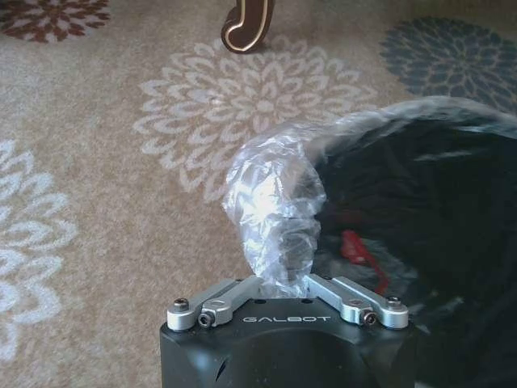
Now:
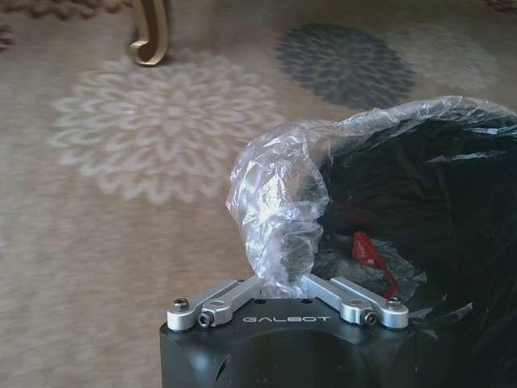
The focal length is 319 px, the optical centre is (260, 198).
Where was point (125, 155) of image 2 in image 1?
[208, 150]
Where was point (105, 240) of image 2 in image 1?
[179, 245]
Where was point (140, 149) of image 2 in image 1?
[225, 144]
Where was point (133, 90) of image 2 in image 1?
[222, 78]
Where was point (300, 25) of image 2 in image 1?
[410, 18]
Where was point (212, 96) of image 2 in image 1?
[305, 92]
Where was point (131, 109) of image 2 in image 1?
[218, 99]
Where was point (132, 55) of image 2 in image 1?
[223, 39]
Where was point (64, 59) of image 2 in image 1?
[155, 38]
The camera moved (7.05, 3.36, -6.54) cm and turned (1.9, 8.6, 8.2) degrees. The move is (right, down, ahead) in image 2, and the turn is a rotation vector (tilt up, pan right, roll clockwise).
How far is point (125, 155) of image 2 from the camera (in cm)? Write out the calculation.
Match in image 1: (208, 150)
Lens distortion: small
Without the rotation = (208, 150) rotated by (-1.9, -8.6, -8.2) degrees = (152, 171)
Shift in x = 152 - 125 = 27 px
Pixels from centre = 152 - 260 = -108 px
Depth = (focal length · move right - pixels from centre · move ahead) / shift = (319 · 7.05 - (-108) · (-6.54)) / 27 = (2248.95 - 706.32) / 27 = 1542.63 / 27 = 57.1 cm
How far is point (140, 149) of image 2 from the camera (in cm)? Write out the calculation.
Match in image 1: (225, 144)
Lens distortion: small
Without the rotation = (225, 144) rotated by (-1.9, -8.6, -8.2) degrees = (169, 163)
Shift in x = 169 - 140 = 29 px
Pixels from centre = 169 - 260 = -91 px
Depth = (focal length · move right - pixels from centre · move ahead) / shift = (319 · 7.05 - (-91) · (-6.54)) / 29 = (2248.95 - 595.14) / 29 = 1653.81 / 29 = 57.0 cm
